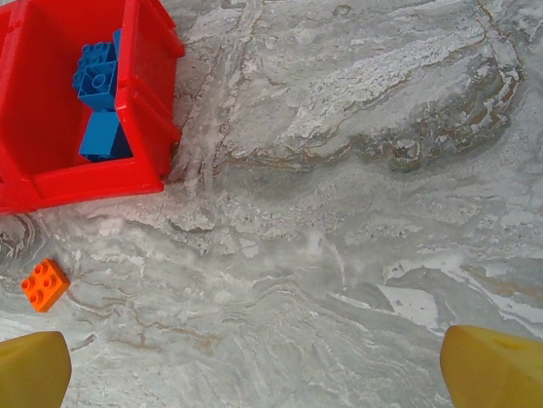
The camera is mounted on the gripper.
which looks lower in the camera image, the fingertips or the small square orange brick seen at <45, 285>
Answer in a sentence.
The fingertips are lower in the camera image.

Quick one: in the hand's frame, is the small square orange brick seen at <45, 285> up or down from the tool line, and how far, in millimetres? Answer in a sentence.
The gripper's vertical error to the small square orange brick seen at <45, 285>, expressed in its own frame, is 117 millimetres down.

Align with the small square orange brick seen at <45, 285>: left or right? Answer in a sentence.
From the hand's current position, the small square orange brick seen at <45, 285> is to the left.

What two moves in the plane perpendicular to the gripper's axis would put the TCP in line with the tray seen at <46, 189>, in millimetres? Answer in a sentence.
The sideways and vertical offset from the gripper's axis to the tray seen at <46, 189> is 160 millimetres left and 43 millimetres down.

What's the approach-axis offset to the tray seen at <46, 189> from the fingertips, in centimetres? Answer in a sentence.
Only counting the approach direction, the tray seen at <46, 189> is forward of the fingertip plane by 20.2 centimetres.

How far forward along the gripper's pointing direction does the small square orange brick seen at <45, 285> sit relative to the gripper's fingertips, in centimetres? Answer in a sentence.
Along the gripper's pointing direction, the small square orange brick seen at <45, 285> lies ahead of the fingertips by 17.8 centimetres.

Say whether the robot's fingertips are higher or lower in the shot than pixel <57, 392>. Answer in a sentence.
The robot's fingertips are higher in the shot.

